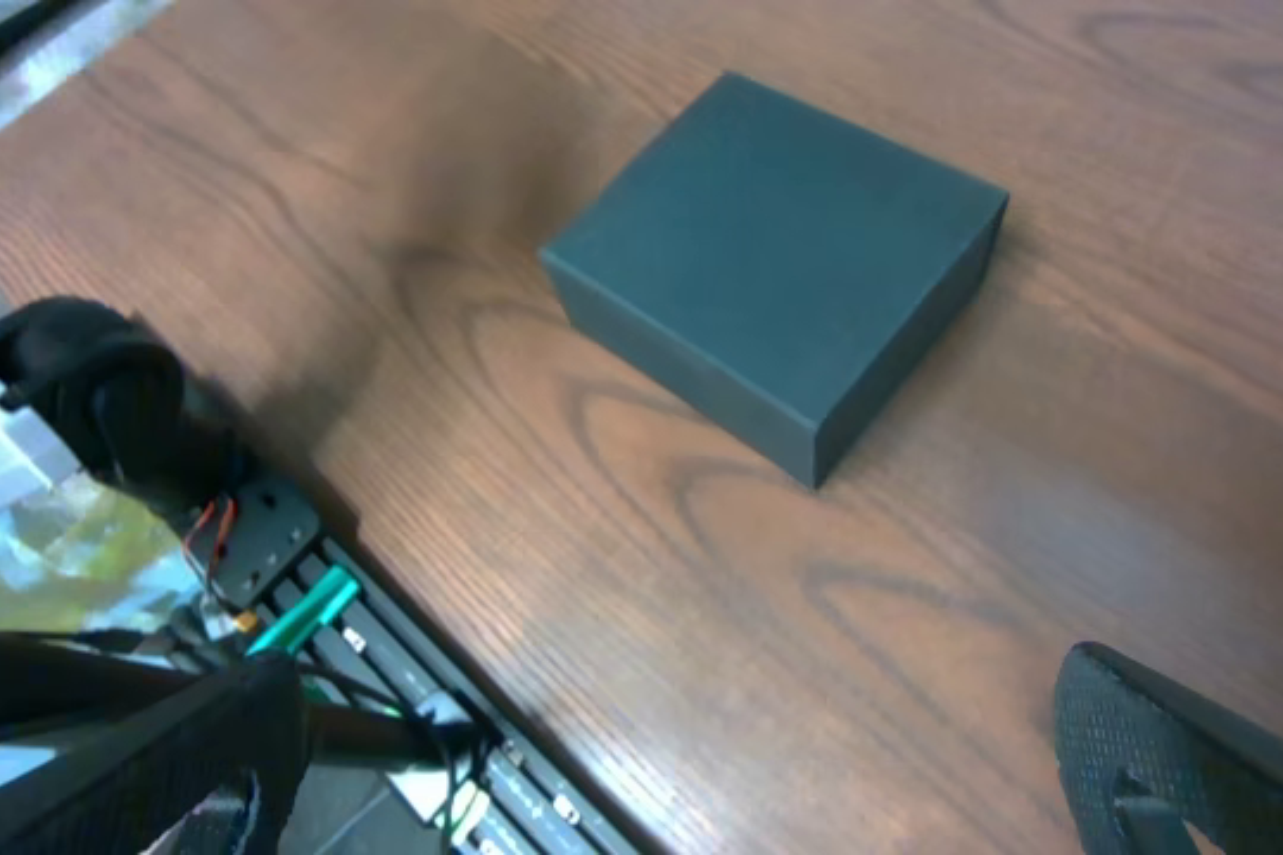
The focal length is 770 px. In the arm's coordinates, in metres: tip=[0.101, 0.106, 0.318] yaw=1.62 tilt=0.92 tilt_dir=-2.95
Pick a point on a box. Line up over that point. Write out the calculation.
Box: pixel (766, 264)
Spot straight below the gripper: (787, 796)
Offset right in the picture ≈ 0.008 m (measured parallel to the ground, though from here the point appears left of the landing spot)
Offset up in the picture ≈ 0.263 m
Picture right, in the arm's axes = (cos(yaw), sin(yaw)) = (cos(1.62), sin(1.62)) = (-0.049, 0.999)
Picture up, in the arm's axes = (-sin(yaw), cos(yaw)) = (-0.999, -0.049)
Move = offset right × picture right + offset up × picture up = 0.008 × (-0.049, 0.999) + 0.263 × (-0.999, -0.049) = (-0.263, -0.005) m
Goal = tip + move = (0.101, 0.106) + (-0.263, -0.005) = (-0.162, 0.101) m
Distance to move = √((-0.263)² + (-0.005)²) = 0.263 m
Lined up before moving (within 0.02 m)? 0.263 ≥ 0.02, so no
